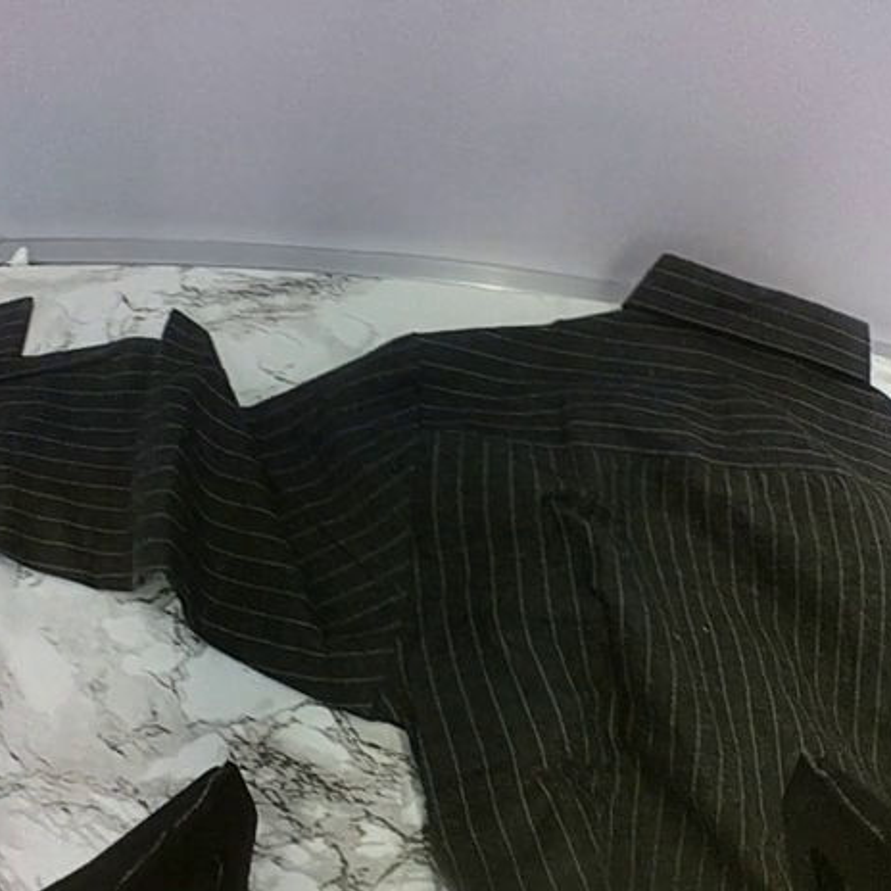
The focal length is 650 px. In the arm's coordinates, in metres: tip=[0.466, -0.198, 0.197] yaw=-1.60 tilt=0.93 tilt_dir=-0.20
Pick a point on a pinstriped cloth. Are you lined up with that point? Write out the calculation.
Pinstriped cloth: pixel (640, 484)
Spot straight below the gripper: (428, 795)
Error right in the image ≈ 0.105 m
Error up in the image ≈ 0.152 m
Image right, in the arm's axes = (cos(yaw), sin(yaw)) = (cos(-1.60), sin(-1.60)) = (-0.029, -1.000)
Image up, in the arm's axes = (-sin(yaw), cos(yaw)) = (1.000, -0.029)
Move = error right × image right + error up × image up = 0.105 × (-0.029, -1.000) + 0.152 × (1.000, -0.029) = (0.149, -0.109) m
Goal = tip + move = (0.466, -0.198) + (0.149, -0.109) = (0.615, -0.307) m
Length of the move = √(0.149² + (-0.109)²) = 0.185 m
Lined up (within 0.02 m)? 0.185 ≥ 0.02, so no
